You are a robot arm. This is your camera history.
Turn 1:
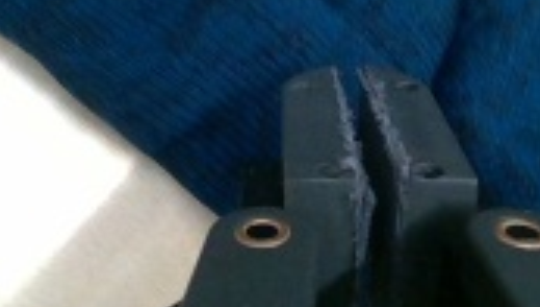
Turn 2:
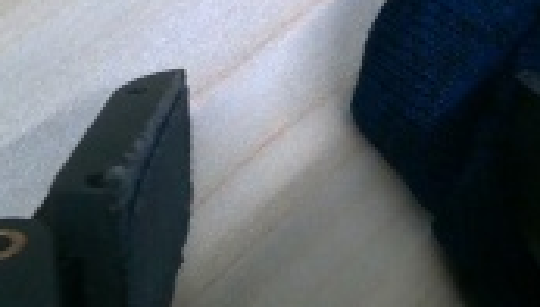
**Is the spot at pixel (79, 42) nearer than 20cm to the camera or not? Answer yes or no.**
yes

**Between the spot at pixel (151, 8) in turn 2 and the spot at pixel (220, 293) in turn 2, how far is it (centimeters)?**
around 5.0cm

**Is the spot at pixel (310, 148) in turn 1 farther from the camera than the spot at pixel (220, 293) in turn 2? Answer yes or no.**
no

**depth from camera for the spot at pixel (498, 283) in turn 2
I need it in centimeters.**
around 9.5cm

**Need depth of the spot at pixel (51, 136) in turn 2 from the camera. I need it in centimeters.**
around 11.0cm

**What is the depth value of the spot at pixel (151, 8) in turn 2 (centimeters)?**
around 11.8cm

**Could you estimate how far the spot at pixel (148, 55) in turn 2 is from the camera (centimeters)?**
around 11.6cm

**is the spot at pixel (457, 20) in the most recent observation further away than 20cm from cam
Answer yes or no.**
no

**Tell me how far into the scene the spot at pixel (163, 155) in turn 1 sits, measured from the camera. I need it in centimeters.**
around 10.1cm

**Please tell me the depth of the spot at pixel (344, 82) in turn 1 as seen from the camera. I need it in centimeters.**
around 10.2cm

